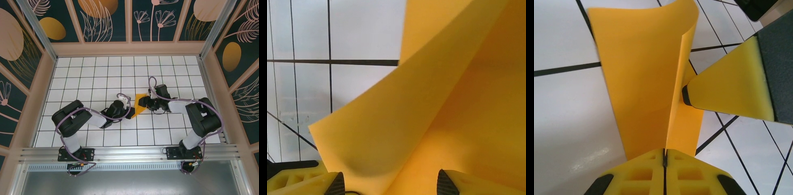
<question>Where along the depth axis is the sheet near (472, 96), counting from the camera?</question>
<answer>Approximately 100 millimetres</answer>
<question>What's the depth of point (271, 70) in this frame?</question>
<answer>Approximately 352 millimetres</answer>
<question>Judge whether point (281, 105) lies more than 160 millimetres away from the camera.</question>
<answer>Yes</answer>
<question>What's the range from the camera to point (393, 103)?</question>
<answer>Approximately 85 millimetres</answer>
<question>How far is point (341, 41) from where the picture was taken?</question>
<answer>Approximately 178 millimetres</answer>
